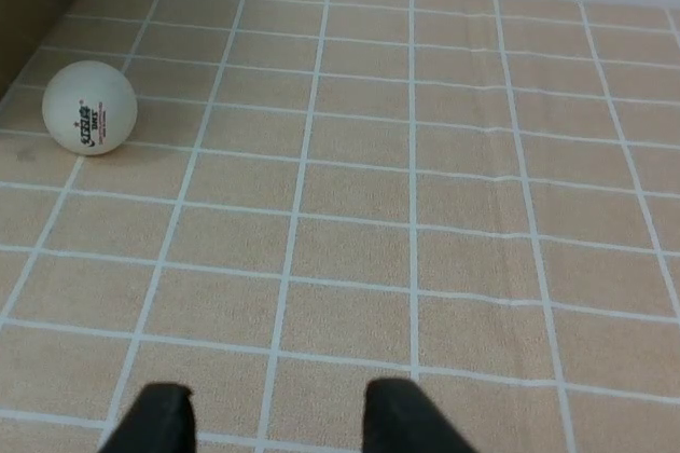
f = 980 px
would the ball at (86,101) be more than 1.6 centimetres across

Yes.

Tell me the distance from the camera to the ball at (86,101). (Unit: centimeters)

The ball at (86,101) sits about 40.1 centimetres away.

